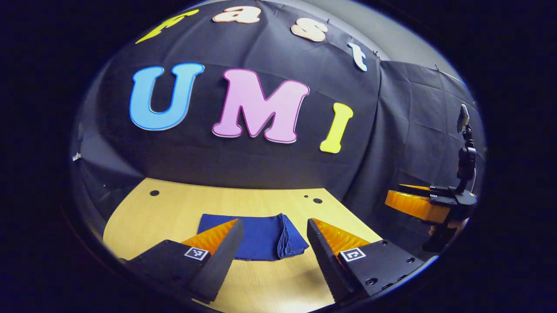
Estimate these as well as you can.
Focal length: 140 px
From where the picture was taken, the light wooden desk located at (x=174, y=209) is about 0.440 m away.
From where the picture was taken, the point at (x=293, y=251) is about 0.337 m away.
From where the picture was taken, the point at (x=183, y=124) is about 0.390 m away.
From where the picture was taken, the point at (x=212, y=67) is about 0.324 m away.
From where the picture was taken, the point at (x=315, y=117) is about 0.518 m away.
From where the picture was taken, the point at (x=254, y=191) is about 0.700 m away.
